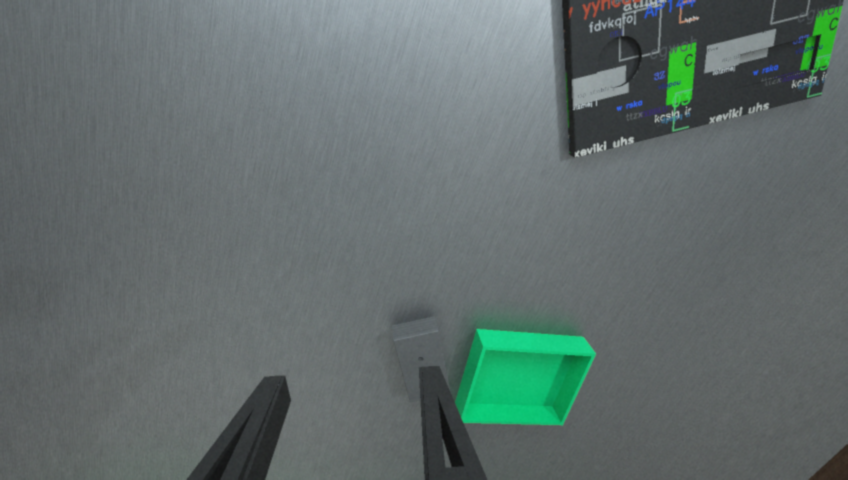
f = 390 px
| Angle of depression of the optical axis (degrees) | 63 degrees |
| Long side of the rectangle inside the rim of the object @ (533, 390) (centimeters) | 8.9 cm |
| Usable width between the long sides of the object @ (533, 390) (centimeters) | 7.5 cm |
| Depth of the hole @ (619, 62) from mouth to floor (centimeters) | 0.3 cm |
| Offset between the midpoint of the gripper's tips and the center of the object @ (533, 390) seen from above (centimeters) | 20.7 cm |
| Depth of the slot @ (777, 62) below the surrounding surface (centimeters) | 0.3 cm |
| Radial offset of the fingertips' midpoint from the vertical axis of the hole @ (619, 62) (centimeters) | 16.6 cm |
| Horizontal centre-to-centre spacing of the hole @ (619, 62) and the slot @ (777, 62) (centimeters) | 10.3 cm |
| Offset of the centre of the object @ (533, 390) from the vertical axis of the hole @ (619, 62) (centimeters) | 24.2 cm |
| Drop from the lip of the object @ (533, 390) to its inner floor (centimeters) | 1.8 cm |
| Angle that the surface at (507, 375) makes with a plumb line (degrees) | 90 degrees |
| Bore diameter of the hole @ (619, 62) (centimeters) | 2.7 cm |
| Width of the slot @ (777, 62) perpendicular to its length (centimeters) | 2.0 cm |
